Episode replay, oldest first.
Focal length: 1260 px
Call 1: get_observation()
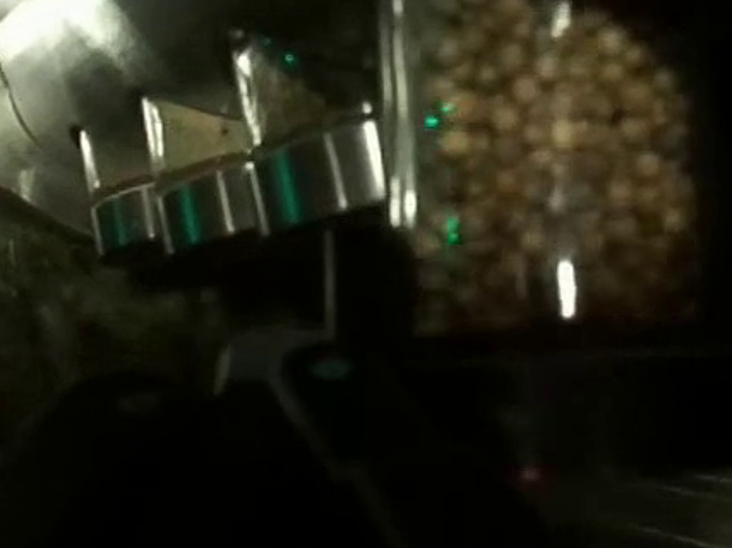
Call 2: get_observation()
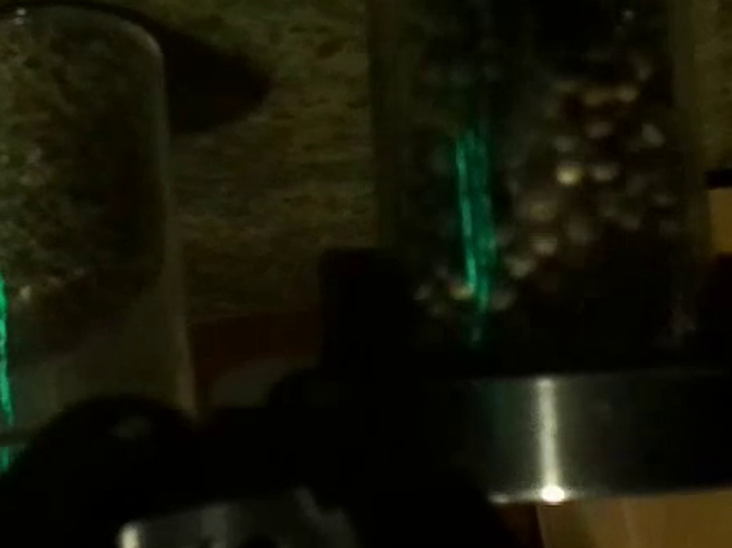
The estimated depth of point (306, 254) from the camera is 398 millimetres.
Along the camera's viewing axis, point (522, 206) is 146 millimetres out.
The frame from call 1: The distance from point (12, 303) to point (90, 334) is 24 millimetres.
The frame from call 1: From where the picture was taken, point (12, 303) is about 363 millimetres away.
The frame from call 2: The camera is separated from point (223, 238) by 370 millimetres.
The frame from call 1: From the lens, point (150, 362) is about 381 millimetres away.
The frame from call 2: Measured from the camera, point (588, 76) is 149 millimetres away.
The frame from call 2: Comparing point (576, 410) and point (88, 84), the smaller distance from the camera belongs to point (576, 410).
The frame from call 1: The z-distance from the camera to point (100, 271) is 373 millimetres.
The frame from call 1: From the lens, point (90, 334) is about 373 millimetres away.
